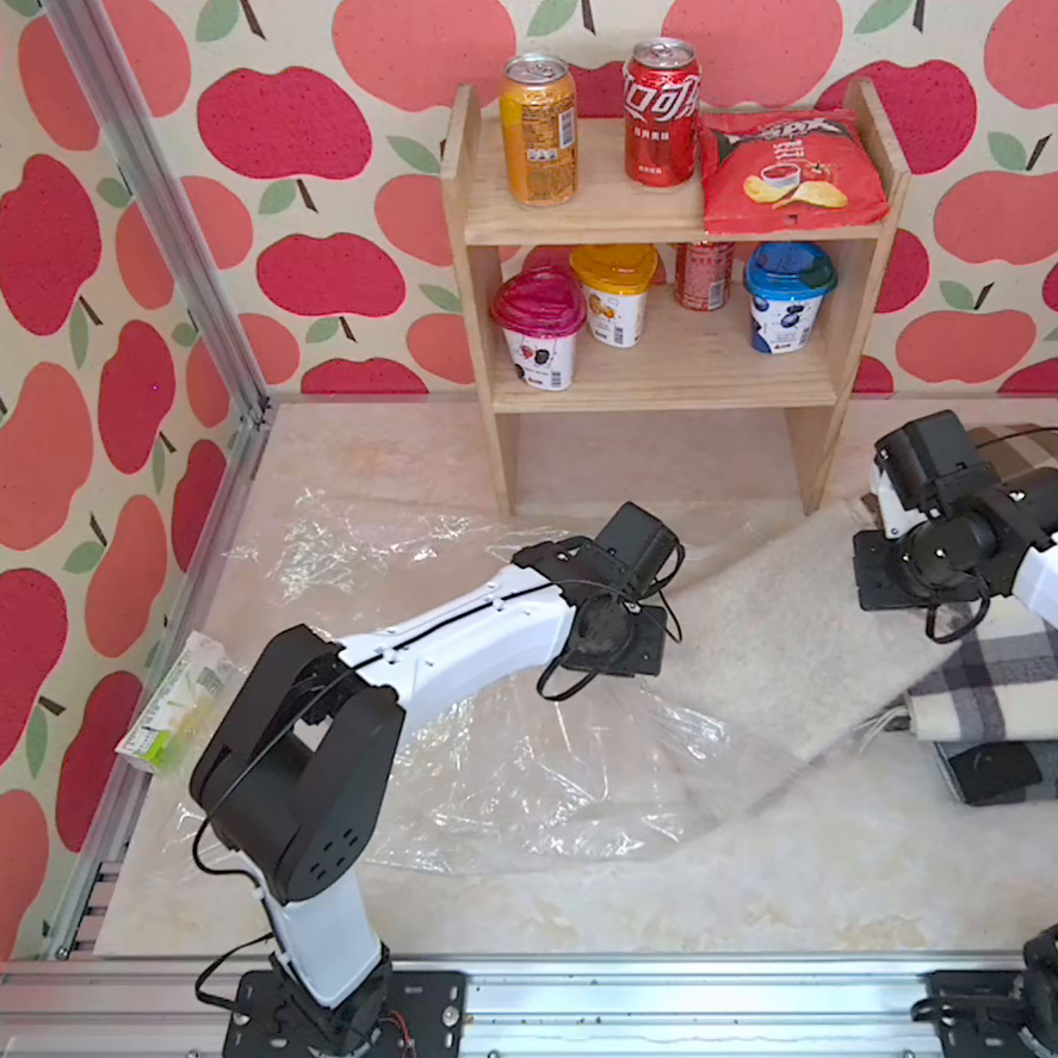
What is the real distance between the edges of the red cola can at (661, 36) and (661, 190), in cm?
12.5
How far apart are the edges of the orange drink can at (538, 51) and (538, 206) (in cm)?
12.4
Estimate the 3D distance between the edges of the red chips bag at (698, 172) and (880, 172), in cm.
16.0
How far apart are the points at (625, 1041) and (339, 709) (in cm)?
48.0
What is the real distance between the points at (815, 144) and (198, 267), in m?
0.758
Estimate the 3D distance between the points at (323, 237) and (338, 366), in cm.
21.8
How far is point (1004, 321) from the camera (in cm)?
117.8
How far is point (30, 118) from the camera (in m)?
0.814
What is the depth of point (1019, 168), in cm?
101.7
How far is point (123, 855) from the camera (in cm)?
85.2
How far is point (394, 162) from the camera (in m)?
0.995
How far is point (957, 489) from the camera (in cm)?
63.4
